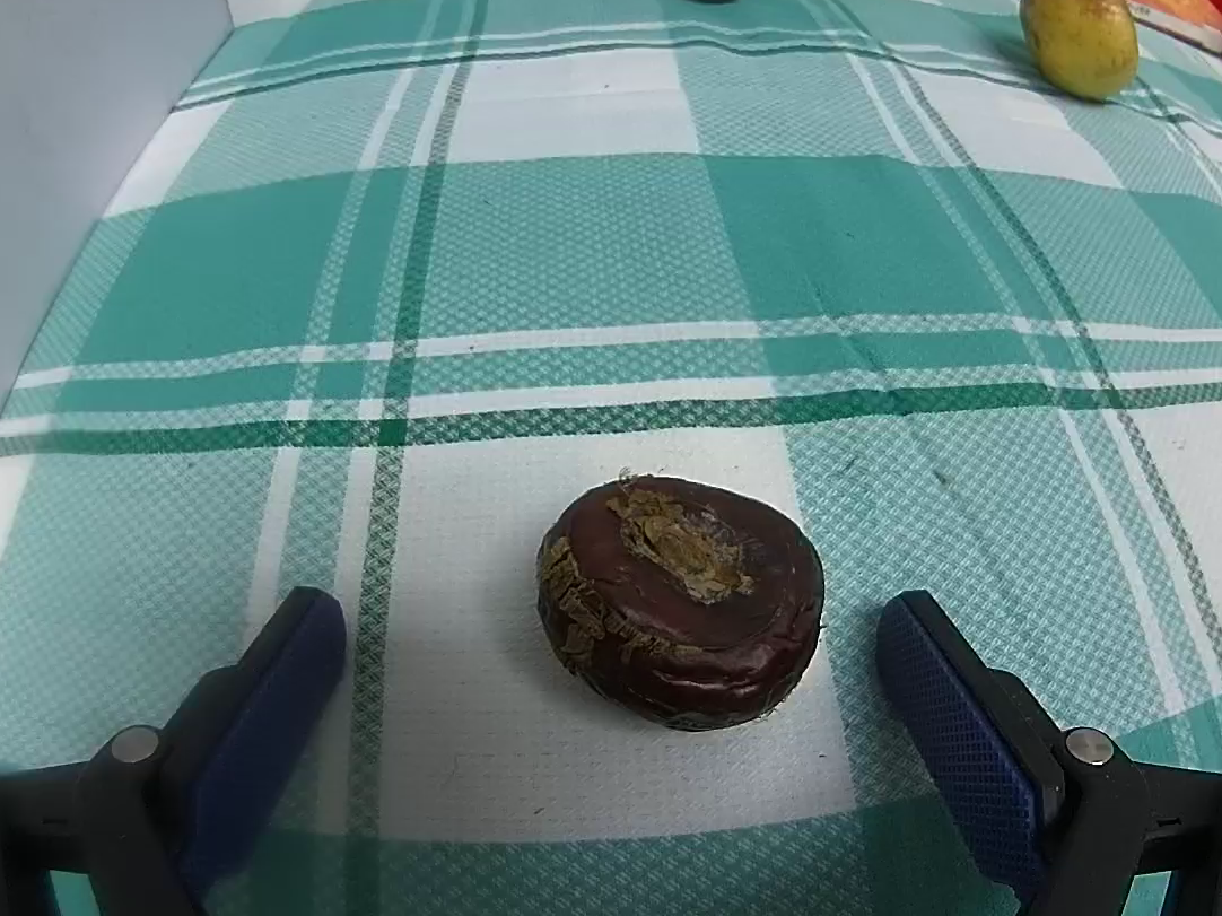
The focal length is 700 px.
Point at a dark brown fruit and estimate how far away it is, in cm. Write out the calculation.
Pixel: (680, 595)
Endpoints: (539, 551), (814, 649)
Apparent size = √((814 − 539)² + (649 − 551)²) = 292 px
Real size ≈ 4.3 cm
Distance = focal length × real size ÷ apparent size = 700 × 4.3 ÷ 292 = 10.3 cm
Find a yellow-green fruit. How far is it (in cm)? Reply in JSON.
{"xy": [1075, 19], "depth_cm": 21.5}
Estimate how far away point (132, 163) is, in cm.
21.3
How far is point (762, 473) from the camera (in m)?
0.13
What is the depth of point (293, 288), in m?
0.17
